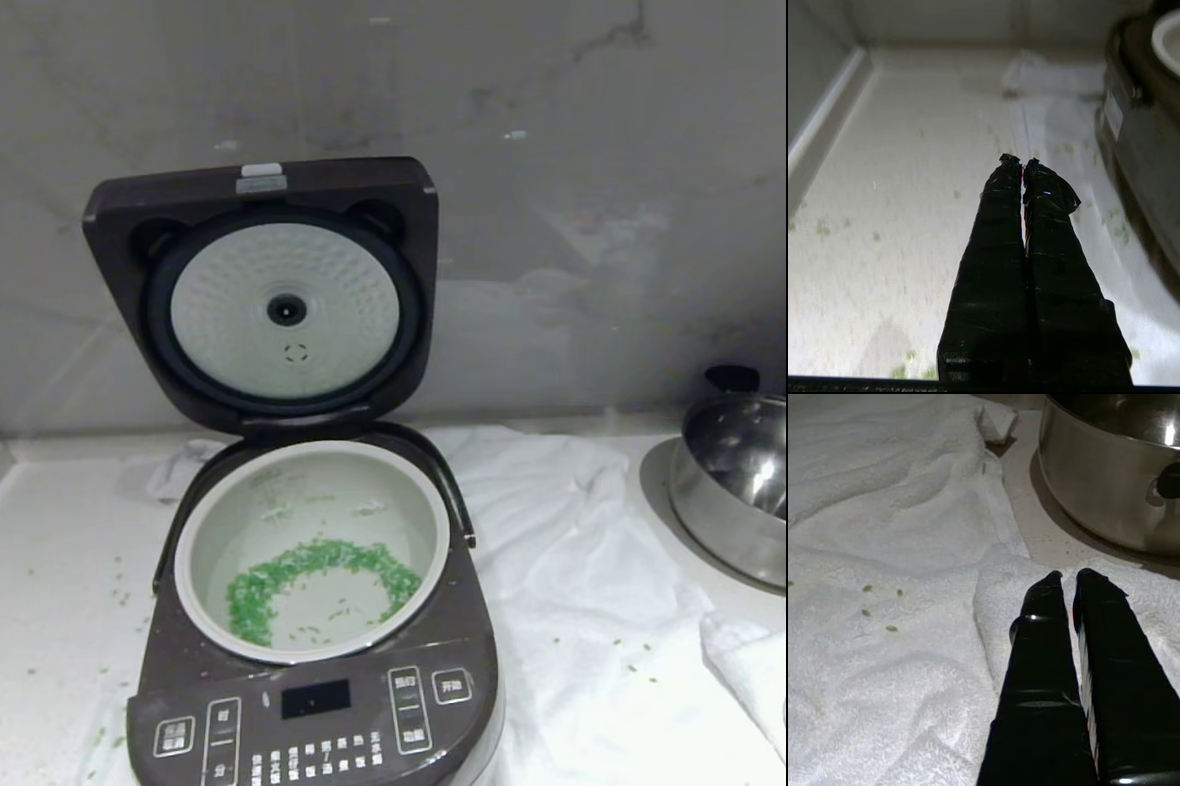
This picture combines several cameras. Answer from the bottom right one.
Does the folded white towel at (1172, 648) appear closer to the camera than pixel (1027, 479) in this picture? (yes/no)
Yes.

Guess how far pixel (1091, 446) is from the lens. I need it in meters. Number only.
0.434

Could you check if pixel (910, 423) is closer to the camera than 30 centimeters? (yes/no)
No.

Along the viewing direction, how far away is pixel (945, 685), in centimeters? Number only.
37.8

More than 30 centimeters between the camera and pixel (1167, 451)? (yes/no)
Yes.

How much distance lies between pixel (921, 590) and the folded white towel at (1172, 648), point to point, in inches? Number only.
7.9

